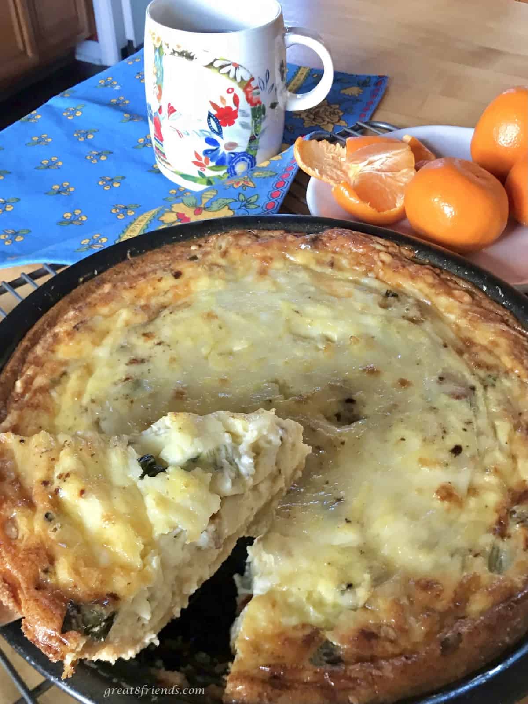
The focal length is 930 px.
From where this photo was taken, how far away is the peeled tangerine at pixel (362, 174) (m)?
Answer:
0.583 m
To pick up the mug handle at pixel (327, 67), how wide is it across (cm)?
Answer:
3.6 cm
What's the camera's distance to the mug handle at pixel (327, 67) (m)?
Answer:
0.644 m
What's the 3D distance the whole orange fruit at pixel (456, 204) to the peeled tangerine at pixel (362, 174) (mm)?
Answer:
74 mm
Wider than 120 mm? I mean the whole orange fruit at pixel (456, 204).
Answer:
no
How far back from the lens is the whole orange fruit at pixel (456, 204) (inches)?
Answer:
21.0 in
